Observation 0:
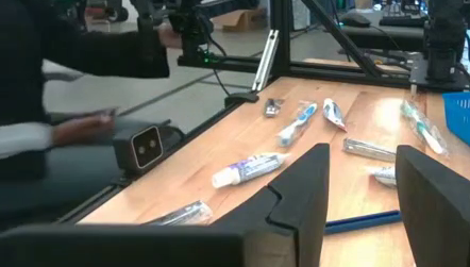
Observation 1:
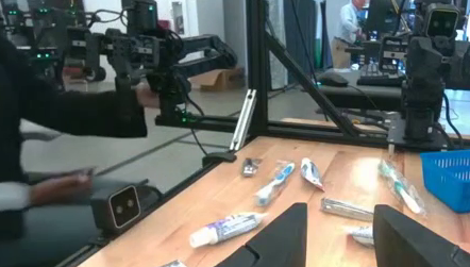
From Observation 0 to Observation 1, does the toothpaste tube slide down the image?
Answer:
yes
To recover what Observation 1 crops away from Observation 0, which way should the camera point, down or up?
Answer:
down
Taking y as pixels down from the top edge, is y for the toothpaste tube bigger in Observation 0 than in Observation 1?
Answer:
no
